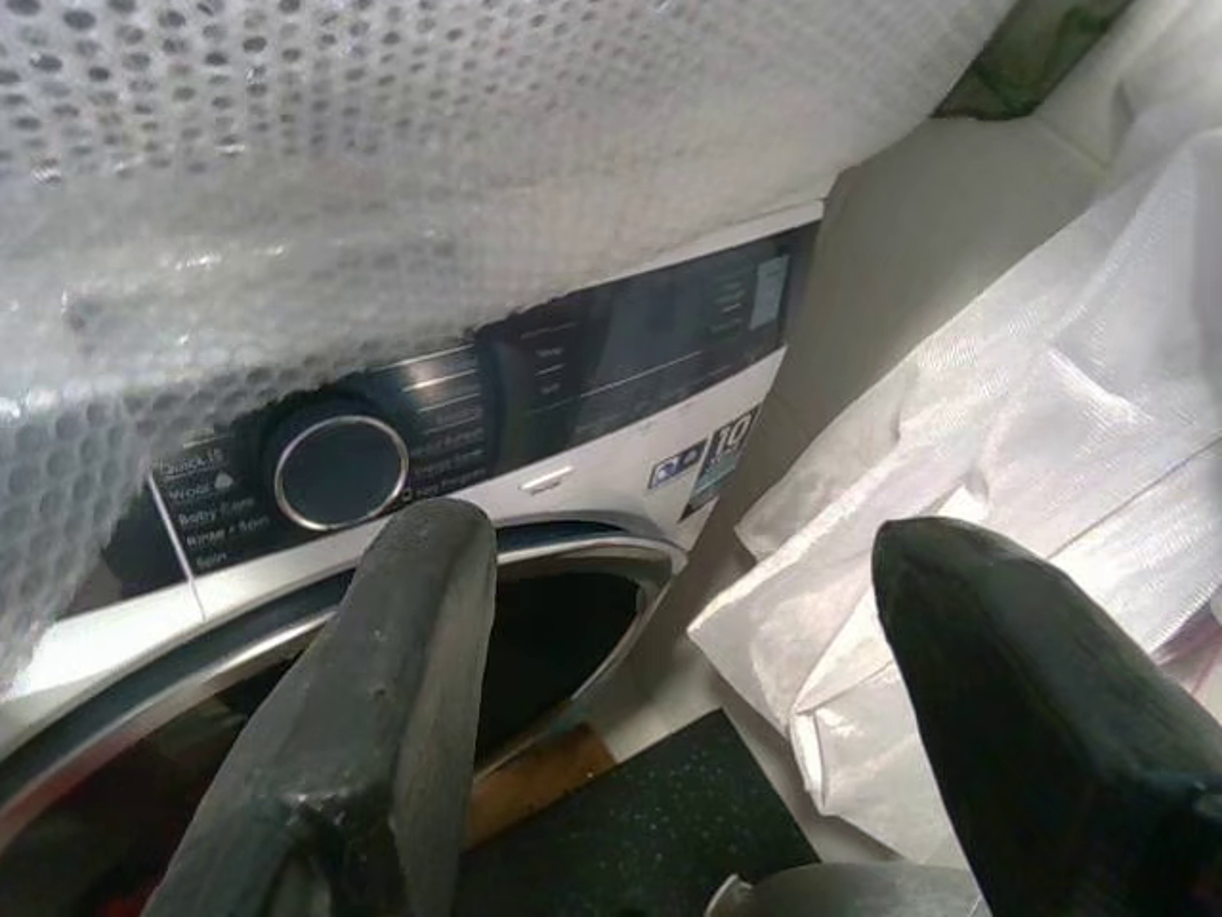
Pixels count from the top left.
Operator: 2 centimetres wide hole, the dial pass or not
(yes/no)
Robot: no
